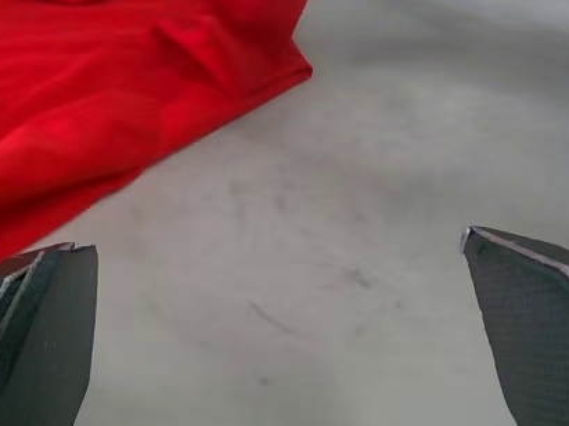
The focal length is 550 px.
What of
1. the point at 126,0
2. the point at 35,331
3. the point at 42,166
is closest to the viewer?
the point at 35,331

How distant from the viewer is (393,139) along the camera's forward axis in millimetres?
255

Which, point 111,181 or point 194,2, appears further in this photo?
point 194,2

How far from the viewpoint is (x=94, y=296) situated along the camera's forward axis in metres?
0.09

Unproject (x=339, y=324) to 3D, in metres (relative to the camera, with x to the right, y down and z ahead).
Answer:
(0.018, 0.036, 0.178)

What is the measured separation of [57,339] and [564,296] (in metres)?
0.07

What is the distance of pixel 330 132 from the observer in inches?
10.08

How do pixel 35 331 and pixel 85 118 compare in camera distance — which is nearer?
pixel 35 331

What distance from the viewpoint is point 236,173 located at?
229 mm

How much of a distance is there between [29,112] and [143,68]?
0.196ft

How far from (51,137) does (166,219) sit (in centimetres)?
5.1

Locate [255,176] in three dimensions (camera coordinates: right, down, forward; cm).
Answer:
(-1.2, -1.5, 22.9)

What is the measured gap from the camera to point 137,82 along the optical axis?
248 mm

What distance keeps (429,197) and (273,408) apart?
11.4 cm

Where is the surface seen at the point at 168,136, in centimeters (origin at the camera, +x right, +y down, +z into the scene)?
(-4.8, -3.2, 22.3)

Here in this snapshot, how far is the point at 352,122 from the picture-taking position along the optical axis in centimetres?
26.3

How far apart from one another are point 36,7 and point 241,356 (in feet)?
0.75

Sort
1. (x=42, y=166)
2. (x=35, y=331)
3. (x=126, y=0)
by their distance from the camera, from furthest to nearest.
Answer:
(x=126, y=0) > (x=42, y=166) > (x=35, y=331)

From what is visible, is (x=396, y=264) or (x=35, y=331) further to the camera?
(x=396, y=264)

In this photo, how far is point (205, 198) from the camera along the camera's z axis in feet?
0.71

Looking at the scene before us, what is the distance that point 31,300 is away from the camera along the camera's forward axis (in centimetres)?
6.5

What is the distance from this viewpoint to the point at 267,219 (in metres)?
0.21

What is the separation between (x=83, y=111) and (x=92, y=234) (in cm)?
4.6
